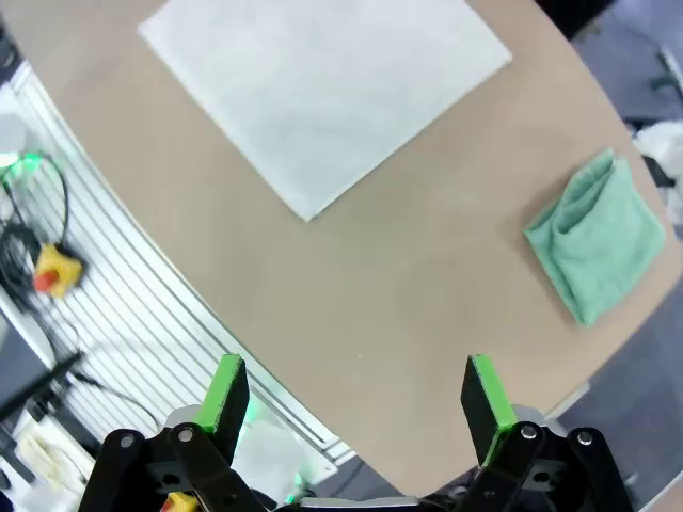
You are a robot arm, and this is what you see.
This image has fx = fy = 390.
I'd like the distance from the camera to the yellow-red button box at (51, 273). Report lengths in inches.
20.9 inches
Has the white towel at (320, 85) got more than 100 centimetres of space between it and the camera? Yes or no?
No
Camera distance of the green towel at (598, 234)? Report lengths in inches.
16.0 inches
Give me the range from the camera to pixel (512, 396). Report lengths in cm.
50.2 centimetres
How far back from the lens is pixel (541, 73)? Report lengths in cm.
41.2 centimetres
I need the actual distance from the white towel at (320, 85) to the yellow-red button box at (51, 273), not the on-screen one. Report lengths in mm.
537 millimetres
